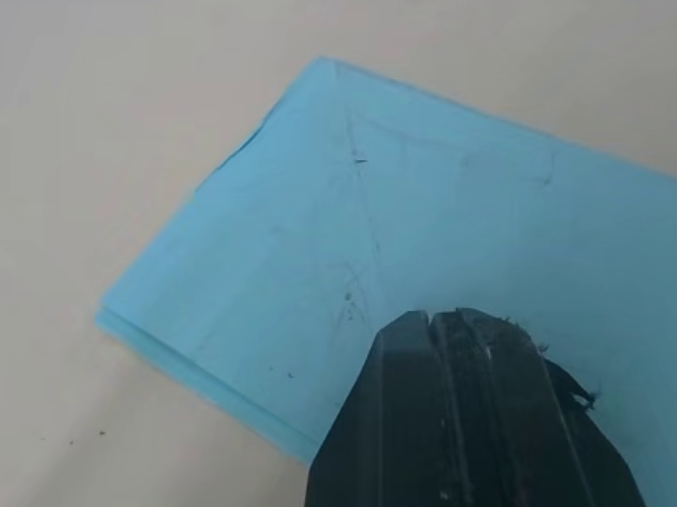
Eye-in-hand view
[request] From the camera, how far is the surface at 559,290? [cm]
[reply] About 9.9 cm from the camera.
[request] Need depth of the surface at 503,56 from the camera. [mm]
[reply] Looks like 128 mm.
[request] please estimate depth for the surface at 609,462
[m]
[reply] I'd say 0.060 m.
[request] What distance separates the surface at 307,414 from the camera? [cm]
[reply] It's 9.5 cm away.
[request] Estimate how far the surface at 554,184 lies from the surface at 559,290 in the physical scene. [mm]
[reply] That's roughly 21 mm.
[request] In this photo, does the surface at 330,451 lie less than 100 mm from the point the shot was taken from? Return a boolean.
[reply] True
